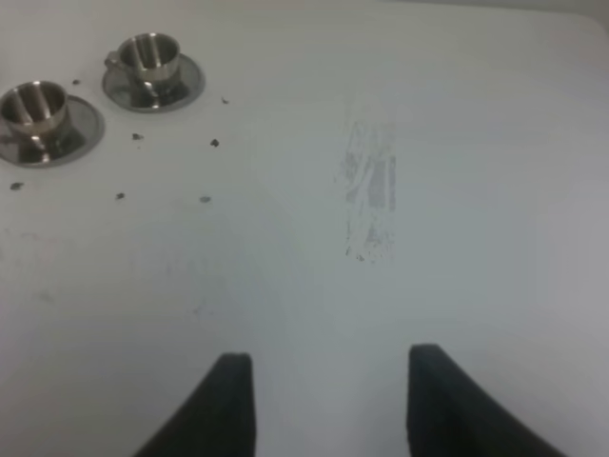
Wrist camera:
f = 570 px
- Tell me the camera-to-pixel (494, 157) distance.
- 52.1cm
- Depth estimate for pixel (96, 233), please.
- 45.5cm
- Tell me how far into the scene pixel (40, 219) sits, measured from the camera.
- 46.3cm
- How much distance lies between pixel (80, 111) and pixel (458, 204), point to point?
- 35.1cm
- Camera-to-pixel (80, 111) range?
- 53.4cm
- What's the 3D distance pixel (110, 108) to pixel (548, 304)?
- 42.3cm
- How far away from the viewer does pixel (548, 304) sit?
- 42.2cm
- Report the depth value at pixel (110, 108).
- 55.4cm
